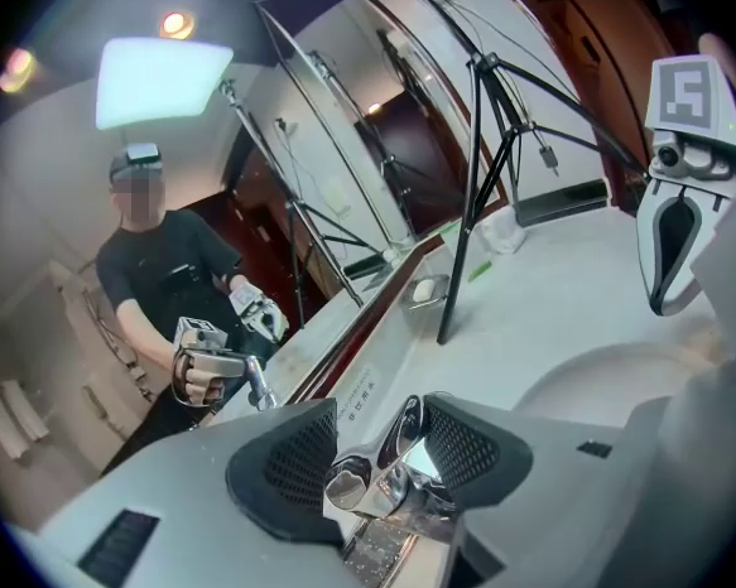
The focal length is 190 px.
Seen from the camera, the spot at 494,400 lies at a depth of 18 cm.
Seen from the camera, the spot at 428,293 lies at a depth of 32 cm.
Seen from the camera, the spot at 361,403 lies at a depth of 24 cm.
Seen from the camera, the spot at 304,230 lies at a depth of 53 cm.
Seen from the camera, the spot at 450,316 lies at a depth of 30 cm.
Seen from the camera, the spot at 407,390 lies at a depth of 27 cm.
